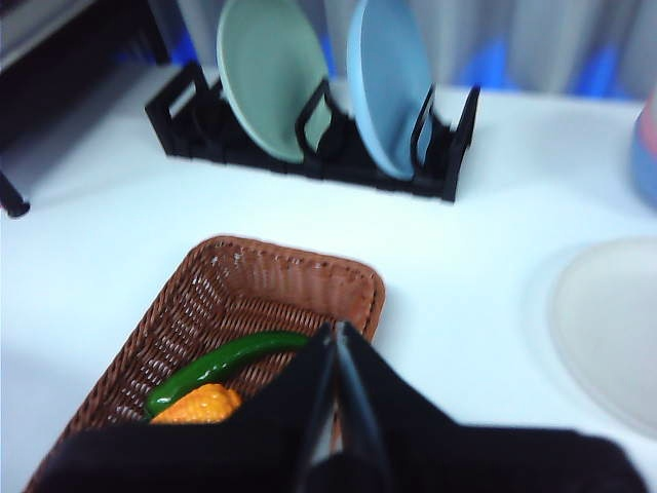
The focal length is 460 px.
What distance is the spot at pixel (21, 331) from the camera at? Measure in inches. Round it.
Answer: 19 inches
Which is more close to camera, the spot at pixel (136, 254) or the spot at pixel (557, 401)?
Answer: the spot at pixel (557, 401)
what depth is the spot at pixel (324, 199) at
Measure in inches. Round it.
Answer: 23 inches
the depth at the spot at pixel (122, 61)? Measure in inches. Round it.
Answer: 35 inches
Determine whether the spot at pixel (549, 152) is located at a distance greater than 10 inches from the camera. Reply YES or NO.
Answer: YES
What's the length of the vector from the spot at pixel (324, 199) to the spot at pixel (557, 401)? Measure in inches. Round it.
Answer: 13 inches
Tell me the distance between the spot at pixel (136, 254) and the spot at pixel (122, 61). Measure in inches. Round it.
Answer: 21 inches
